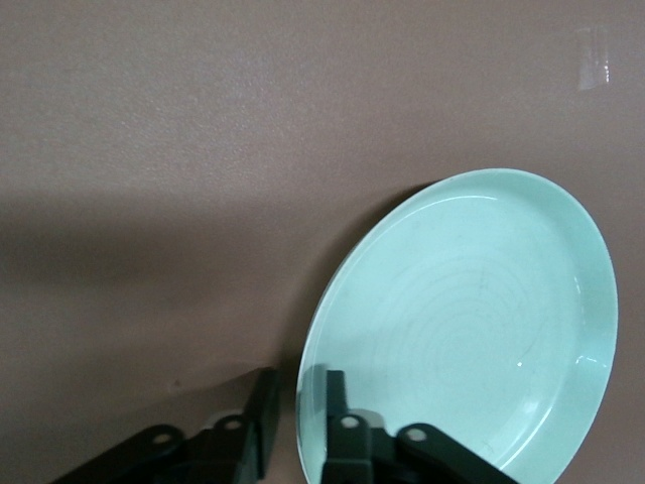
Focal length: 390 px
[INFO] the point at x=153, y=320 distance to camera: 5.4 in
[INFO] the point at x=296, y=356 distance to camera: 6.3 in
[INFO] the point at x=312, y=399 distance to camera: 6.2 in
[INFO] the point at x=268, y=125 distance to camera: 5.6 in
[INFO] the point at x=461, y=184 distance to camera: 6.7 in
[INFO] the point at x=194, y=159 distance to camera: 5.3 in
